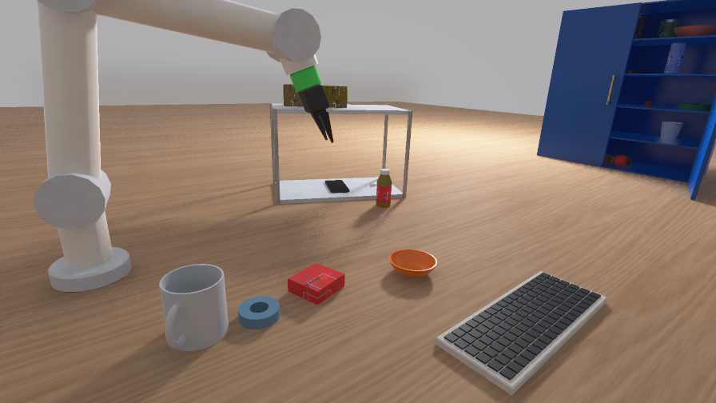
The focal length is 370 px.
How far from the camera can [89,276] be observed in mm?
695

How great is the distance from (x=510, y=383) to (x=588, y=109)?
186.0 centimetres

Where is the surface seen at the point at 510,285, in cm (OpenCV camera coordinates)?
(31.5, 17.3, 77.6)

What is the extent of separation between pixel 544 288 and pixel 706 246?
2.036 ft

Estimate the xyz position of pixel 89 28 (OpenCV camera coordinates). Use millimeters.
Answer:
(-448, -289, 626)

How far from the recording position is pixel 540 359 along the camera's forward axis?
21.64 inches

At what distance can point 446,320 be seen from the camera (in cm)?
65.5

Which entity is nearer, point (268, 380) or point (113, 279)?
point (268, 380)

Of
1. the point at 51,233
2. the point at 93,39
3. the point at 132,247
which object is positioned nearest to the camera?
the point at 93,39

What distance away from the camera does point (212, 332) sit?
22.49 inches

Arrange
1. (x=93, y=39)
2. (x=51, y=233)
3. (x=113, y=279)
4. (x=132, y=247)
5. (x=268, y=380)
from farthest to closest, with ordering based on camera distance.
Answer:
1. (x=51, y=233)
2. (x=132, y=247)
3. (x=113, y=279)
4. (x=93, y=39)
5. (x=268, y=380)

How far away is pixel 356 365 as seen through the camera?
54.5 cm

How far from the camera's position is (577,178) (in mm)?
1673

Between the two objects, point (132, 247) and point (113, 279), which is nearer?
point (113, 279)

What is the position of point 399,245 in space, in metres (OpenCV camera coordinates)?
(0.106, 0.110, 0.945)

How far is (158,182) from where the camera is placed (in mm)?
1401

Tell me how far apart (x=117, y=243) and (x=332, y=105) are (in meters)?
0.727

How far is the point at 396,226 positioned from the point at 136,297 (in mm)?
646

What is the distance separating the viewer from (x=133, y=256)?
0.842 m

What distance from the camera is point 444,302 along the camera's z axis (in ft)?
2.319

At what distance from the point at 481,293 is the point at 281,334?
392 mm

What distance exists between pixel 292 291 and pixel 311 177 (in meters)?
0.880
